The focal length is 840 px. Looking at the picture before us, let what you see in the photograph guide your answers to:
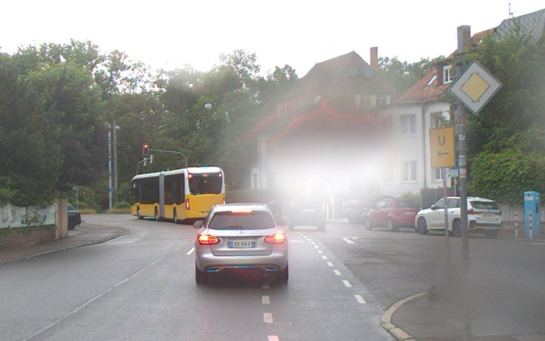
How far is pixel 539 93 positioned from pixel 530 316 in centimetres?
3272

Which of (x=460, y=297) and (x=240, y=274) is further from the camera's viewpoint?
(x=240, y=274)

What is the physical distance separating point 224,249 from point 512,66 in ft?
98.3

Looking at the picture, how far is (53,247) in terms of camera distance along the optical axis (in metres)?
32.3

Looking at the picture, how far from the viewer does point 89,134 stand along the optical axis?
120ft

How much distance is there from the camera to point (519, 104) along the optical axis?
1610 inches

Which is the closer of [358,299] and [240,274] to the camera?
[358,299]

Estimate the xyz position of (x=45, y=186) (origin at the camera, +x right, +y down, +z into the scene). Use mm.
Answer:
(-8725, 586, 32183)

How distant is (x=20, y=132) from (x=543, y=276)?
20.1 meters

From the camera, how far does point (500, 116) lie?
4212cm

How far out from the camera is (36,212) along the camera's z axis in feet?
109

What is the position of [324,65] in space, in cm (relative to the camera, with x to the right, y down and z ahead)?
(468, -915, 7768)

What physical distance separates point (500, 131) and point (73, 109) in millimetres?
20786

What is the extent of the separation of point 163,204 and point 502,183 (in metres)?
26.7

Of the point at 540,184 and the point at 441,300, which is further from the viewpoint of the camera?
the point at 540,184

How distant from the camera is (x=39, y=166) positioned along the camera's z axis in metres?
31.4

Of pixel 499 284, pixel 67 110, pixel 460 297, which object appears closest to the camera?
pixel 460 297

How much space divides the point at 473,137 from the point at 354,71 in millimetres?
30224

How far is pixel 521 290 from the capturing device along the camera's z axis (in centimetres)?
1446

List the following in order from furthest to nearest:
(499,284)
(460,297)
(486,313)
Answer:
(499,284)
(460,297)
(486,313)

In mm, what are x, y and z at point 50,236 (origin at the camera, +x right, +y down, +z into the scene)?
(-9129, 2582, 34418)

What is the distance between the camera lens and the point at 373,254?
23.1 metres

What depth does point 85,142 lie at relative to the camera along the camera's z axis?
36.7 m
